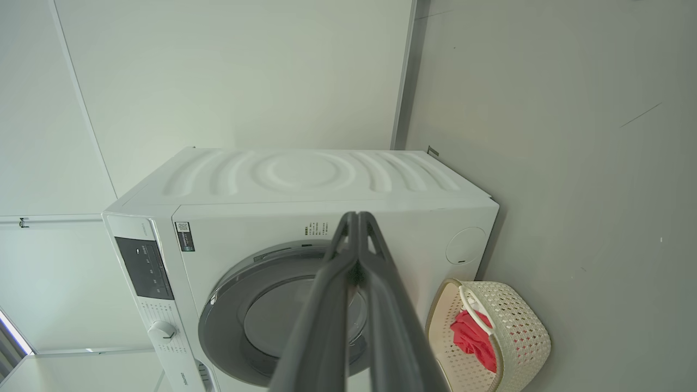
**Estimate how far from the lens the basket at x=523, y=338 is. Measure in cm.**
Approx. 43.7 centimeters

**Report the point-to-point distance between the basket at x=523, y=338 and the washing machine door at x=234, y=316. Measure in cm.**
Approx. 54.6 centimeters

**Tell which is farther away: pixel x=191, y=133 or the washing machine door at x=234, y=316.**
Pixel x=191, y=133

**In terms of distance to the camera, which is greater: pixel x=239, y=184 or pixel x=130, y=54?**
Pixel x=130, y=54

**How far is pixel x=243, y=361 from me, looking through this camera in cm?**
Approx. 60.3 centimeters

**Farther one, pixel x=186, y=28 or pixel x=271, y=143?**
Pixel x=271, y=143

